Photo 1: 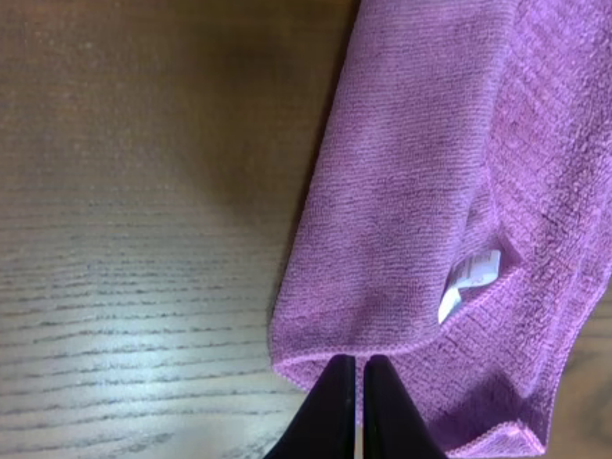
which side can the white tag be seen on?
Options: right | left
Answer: right
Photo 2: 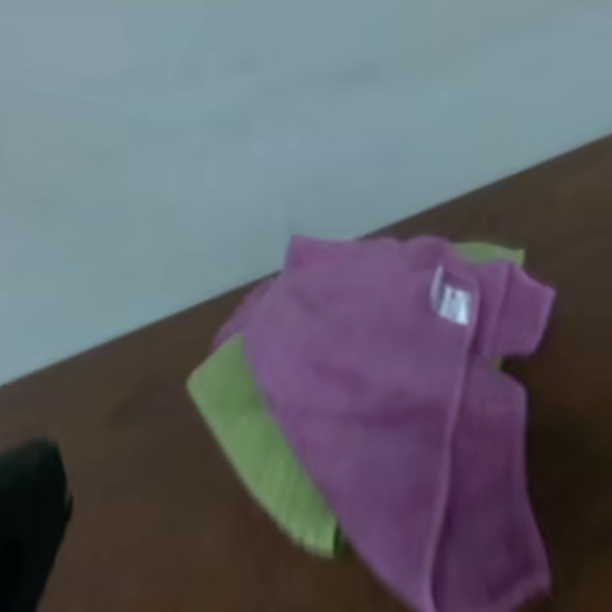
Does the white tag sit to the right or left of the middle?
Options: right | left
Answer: right
